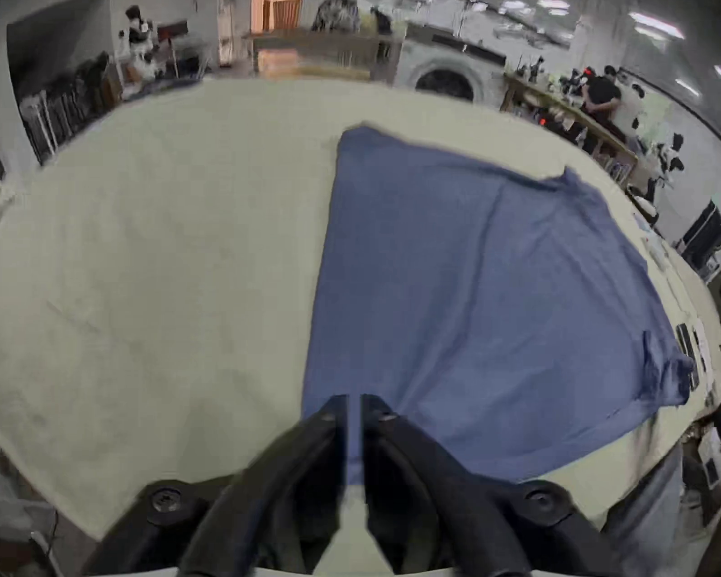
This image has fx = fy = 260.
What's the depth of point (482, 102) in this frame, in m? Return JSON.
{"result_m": 1.133}
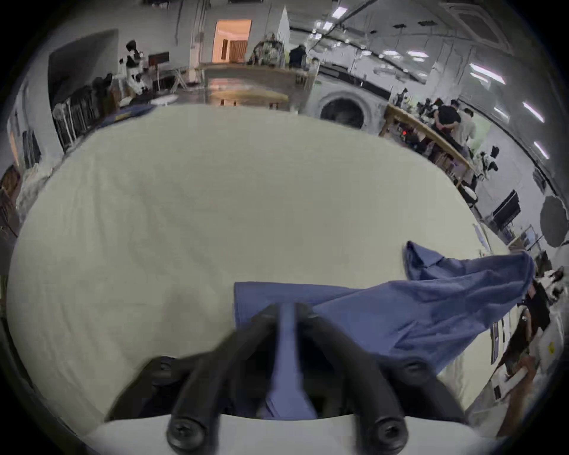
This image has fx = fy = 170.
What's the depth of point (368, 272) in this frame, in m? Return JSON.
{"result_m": 0.239}
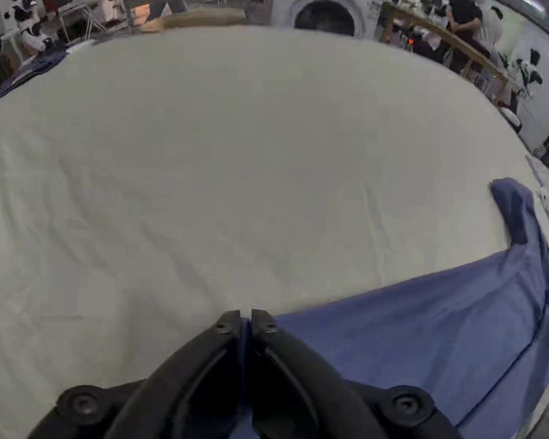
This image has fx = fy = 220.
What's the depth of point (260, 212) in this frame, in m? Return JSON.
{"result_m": 0.200}
